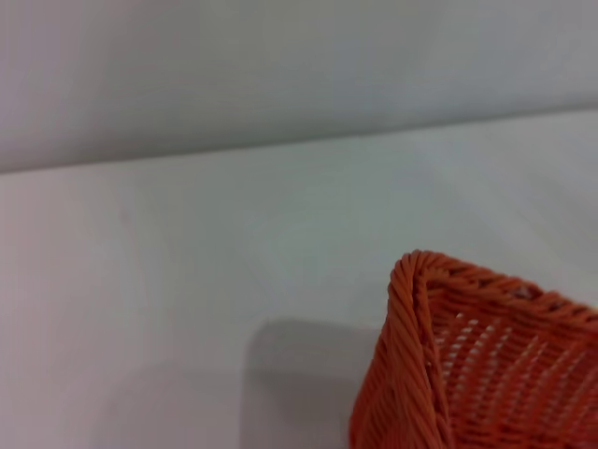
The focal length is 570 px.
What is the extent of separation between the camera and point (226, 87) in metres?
0.417

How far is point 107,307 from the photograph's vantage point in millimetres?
330

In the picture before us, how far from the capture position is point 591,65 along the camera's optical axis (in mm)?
579

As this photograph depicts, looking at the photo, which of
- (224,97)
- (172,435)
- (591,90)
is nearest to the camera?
(172,435)

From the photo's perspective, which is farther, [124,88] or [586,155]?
[586,155]

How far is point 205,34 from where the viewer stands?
1.228 feet

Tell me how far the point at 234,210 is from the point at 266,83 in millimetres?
101

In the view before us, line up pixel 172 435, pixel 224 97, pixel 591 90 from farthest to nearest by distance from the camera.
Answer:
1. pixel 591 90
2. pixel 224 97
3. pixel 172 435

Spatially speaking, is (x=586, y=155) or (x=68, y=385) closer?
(x=68, y=385)

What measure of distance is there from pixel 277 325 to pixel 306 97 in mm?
200

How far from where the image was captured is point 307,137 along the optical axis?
499mm

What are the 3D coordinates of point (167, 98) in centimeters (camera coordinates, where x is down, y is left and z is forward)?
(-9.1, 8.9, 40.5)

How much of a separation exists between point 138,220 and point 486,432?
24.7cm

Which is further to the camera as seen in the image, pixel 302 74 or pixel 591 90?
pixel 591 90

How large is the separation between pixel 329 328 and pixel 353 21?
0.221 metres

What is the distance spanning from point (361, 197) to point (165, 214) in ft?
0.503

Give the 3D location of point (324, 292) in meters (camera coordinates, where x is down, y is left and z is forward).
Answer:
(0.043, -0.021, 0.373)

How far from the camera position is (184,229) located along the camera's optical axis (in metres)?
0.383

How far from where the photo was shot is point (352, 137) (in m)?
0.512

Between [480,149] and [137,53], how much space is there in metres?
0.324

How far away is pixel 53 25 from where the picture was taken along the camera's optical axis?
332mm

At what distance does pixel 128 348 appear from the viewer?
0.316 m

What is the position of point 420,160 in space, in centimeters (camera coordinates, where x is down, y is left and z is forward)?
(-5.9, -11.2, 50.2)
